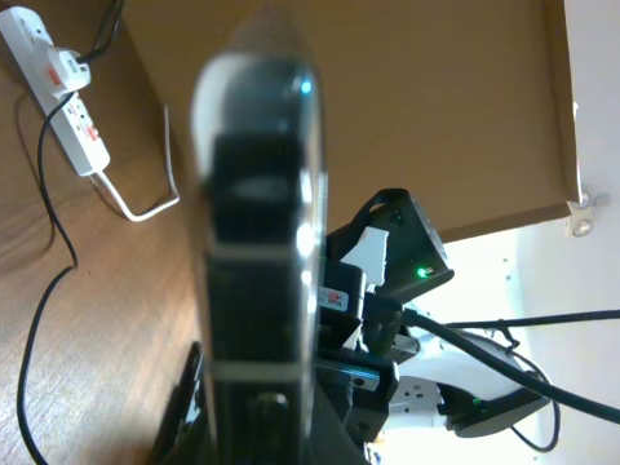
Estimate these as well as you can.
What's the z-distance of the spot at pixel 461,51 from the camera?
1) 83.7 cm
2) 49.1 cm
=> 1
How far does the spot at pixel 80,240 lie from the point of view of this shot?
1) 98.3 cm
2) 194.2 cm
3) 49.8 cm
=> 3
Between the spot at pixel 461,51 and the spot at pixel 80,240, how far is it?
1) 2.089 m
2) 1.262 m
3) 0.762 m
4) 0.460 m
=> 3
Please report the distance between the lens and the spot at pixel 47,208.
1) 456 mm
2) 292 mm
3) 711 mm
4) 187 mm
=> 1
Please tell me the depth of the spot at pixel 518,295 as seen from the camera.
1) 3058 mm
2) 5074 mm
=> 1
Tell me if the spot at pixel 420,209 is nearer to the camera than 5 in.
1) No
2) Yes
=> 1
